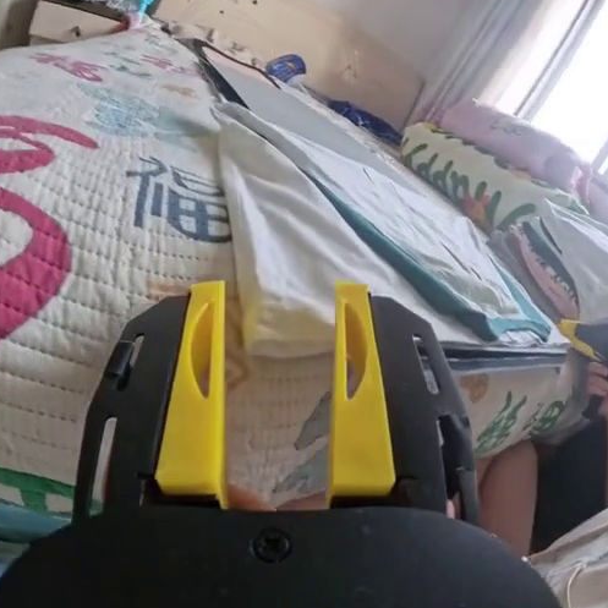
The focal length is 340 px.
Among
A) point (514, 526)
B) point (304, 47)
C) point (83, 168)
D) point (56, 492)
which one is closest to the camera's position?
point (56, 492)

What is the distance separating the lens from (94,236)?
219mm

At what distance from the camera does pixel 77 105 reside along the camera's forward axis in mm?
336

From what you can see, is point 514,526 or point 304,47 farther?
point 304,47

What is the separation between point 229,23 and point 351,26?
108.3cm

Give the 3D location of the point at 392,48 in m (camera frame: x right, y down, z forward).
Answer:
(0.861, -2.355, 2.600)

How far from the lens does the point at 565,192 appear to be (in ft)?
4.419

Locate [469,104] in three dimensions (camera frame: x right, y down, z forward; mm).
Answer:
(1143, -1321, 1936)

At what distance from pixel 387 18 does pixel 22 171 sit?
3.444 m

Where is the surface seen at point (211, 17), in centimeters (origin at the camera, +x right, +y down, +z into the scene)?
(-69.7, -220.1, 201.6)

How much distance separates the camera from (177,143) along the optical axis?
0.399 m

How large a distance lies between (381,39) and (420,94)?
683mm

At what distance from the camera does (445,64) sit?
2.577 m

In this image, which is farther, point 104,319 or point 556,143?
point 556,143

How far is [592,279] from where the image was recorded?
782 millimetres

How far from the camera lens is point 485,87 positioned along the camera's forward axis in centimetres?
219.6

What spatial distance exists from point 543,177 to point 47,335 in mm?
1975

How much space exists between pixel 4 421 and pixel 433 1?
3904 mm

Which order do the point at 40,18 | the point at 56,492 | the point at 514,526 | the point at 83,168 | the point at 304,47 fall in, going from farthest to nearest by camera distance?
the point at 304,47
the point at 40,18
the point at 514,526
the point at 83,168
the point at 56,492

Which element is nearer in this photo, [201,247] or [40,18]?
[201,247]

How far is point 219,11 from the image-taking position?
6.581 ft

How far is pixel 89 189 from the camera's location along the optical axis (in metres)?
0.245

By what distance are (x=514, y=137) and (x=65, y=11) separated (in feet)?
9.008
